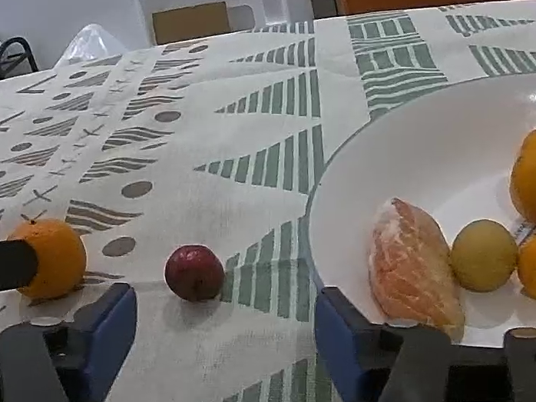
Input: Please give distance of the small dark red fruit @ x=194, y=273 from the white plate @ x=400, y=152. In mm, please. A rough figure will do. Spell it out.
Output: One hundred six millimetres
Input: Before I do anything, I need to know how wide the small dark red fruit is. In mm, please. A rough figure will do. Spell it out.
Output: Twenty-six millimetres
Input: How far is the small dark red fruit from where the picture was taken, in mm? A rough figure will do. Spell it out.
Output: Two hundred thirty-five millimetres
Input: depth from camera for the orange
In mm, please. A rough figure will do. Spell it out.
Output: Two hundred fifty-two millimetres
